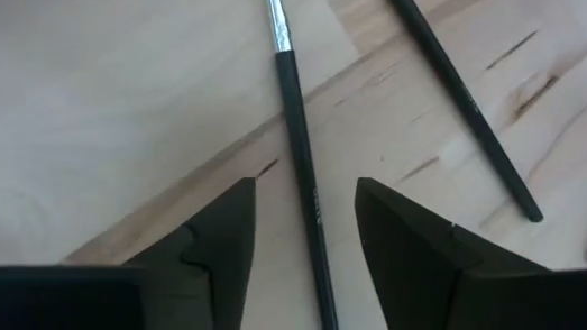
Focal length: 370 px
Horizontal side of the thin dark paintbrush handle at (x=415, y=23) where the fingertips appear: left
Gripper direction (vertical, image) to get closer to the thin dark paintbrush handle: up.
